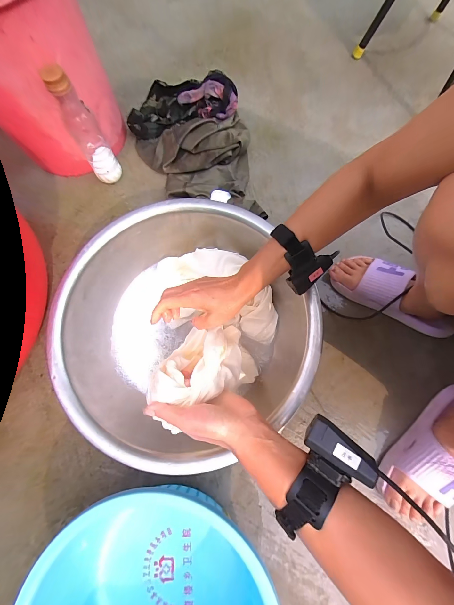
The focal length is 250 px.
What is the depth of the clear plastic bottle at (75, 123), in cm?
55.1
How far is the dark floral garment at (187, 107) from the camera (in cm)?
67.6
